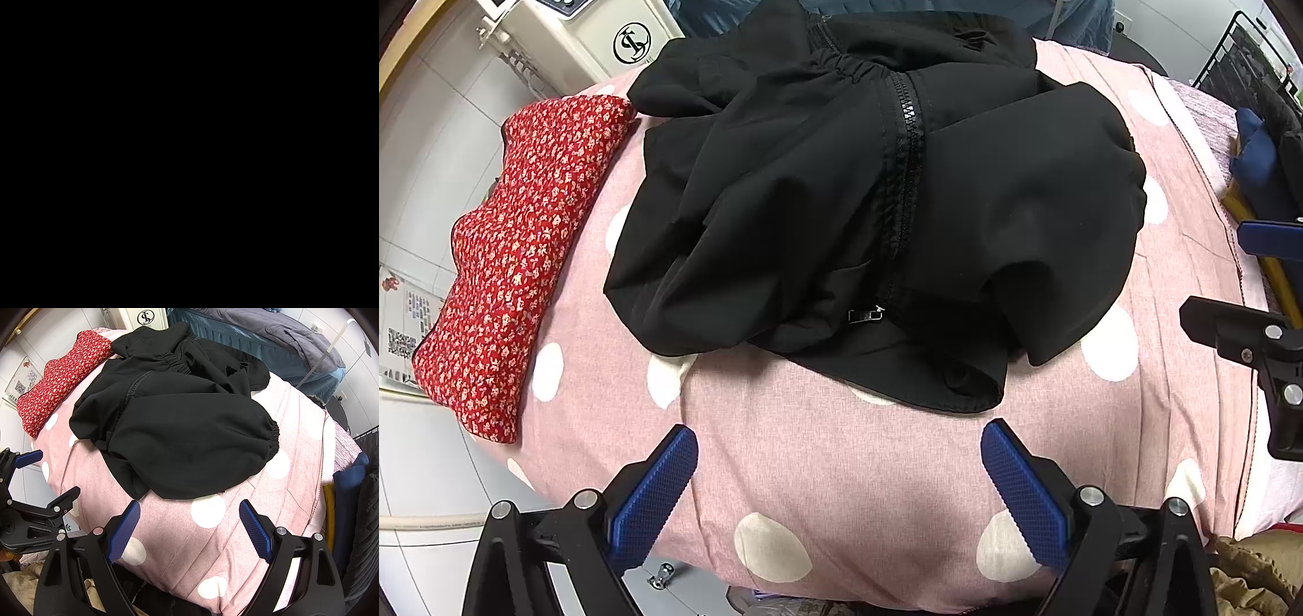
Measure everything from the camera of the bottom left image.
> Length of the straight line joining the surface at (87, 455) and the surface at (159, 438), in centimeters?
A straight line from the surface at (87, 455) to the surface at (159, 438) would be 25.3 centimeters long.
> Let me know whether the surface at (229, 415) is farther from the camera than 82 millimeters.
yes
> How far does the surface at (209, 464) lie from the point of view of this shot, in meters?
The distance between the lens and the surface at (209, 464) is 0.217 meters.
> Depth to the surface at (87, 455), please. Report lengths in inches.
From the lens, the surface at (87, 455) is about 12.3 inches away.
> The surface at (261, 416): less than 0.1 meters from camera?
no
